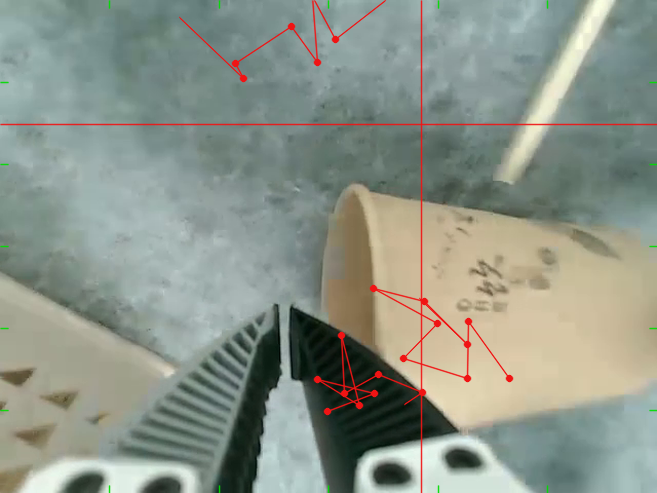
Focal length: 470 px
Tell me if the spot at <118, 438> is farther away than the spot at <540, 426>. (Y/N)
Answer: N.
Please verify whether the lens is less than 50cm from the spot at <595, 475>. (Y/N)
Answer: Y.
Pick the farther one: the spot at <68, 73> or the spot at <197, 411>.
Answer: spot at <68, 73>
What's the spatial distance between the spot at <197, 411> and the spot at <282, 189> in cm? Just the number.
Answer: 8.5
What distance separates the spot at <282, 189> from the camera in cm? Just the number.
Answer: 15.6
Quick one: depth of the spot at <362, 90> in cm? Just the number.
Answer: 14.1
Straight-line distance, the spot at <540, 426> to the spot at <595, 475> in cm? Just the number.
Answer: 5.2
